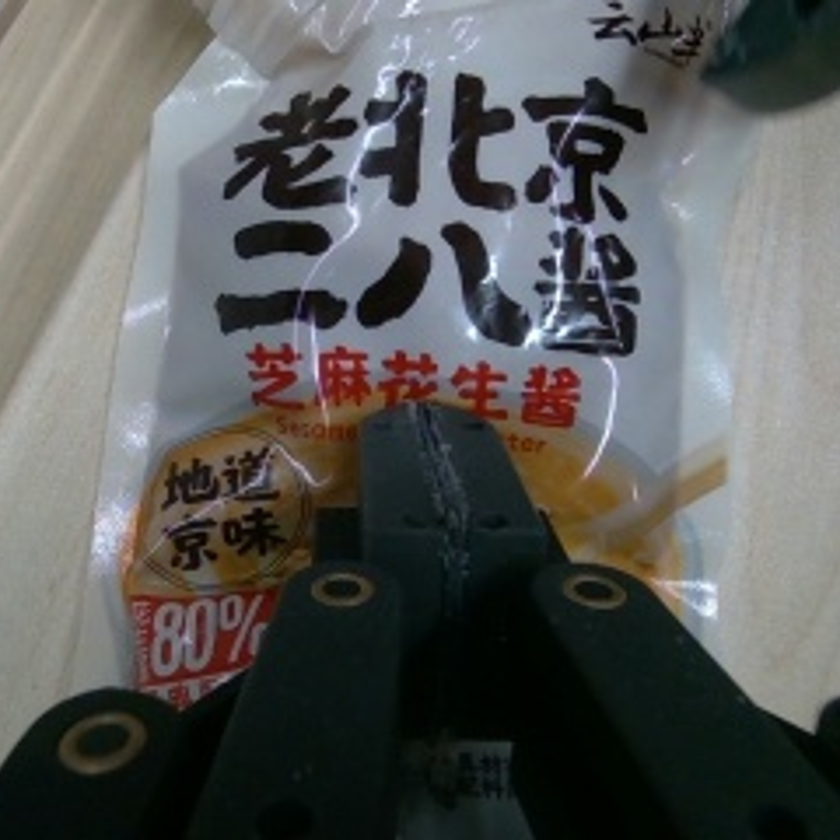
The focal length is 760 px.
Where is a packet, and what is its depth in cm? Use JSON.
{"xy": [432, 218], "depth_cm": 9.8}
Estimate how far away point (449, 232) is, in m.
0.10
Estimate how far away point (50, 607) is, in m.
0.11
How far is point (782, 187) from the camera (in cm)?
12.7
